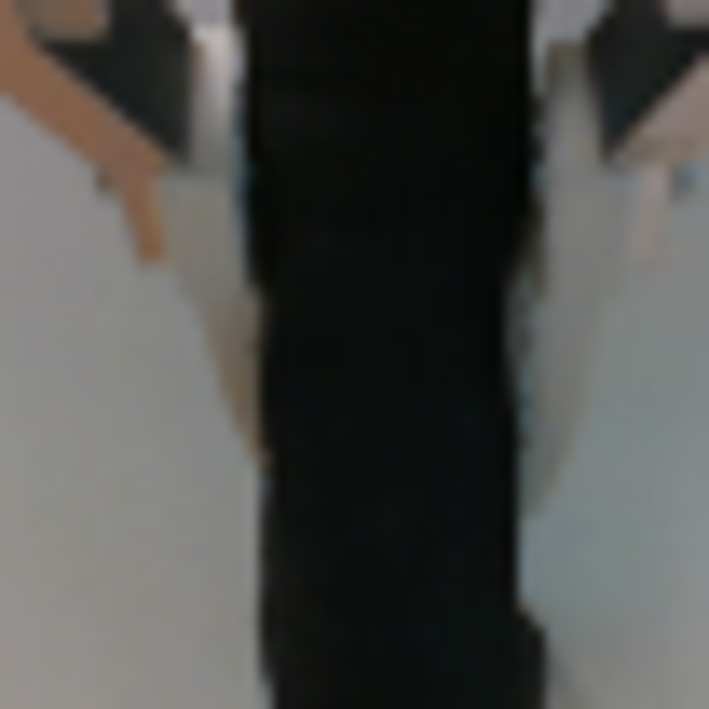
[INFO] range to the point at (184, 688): 25 centimetres
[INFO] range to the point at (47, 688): 26 centimetres
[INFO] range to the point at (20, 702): 26 centimetres
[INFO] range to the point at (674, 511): 24 centimetres
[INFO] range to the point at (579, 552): 24 centimetres
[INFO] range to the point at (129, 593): 25 centimetres
